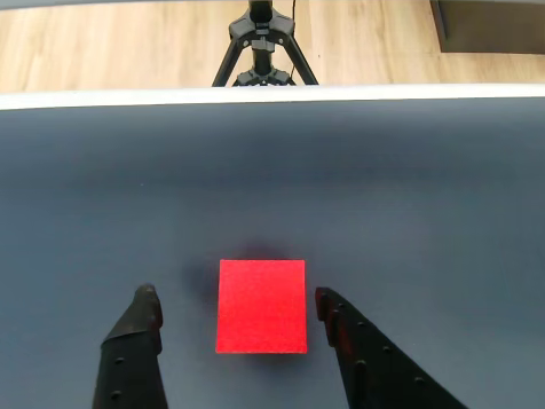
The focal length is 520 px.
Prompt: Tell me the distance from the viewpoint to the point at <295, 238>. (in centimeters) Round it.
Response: 19 cm

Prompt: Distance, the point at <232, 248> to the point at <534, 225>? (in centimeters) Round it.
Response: 12 cm

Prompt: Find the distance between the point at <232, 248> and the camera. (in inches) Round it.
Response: 7 in

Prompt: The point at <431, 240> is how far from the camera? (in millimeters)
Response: 190 mm

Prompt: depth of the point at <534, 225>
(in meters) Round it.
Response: 0.19 m

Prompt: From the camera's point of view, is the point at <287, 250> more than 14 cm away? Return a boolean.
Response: true

